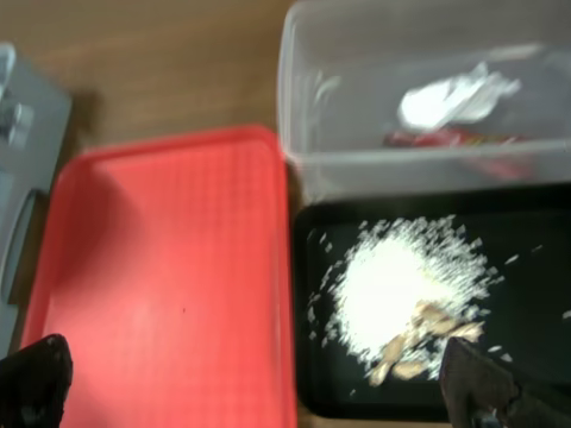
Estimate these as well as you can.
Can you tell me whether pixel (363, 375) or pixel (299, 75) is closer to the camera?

Pixel (363, 375).

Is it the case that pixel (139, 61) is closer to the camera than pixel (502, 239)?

No.

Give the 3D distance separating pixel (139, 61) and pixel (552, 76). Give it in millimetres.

Around 509 millimetres.

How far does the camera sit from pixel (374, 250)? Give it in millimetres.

Around 383 millimetres.

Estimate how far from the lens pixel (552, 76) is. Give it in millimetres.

Around 414 millimetres.

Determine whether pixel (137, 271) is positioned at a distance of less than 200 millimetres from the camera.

No.

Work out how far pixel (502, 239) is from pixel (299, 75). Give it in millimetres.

Around 249 millimetres.

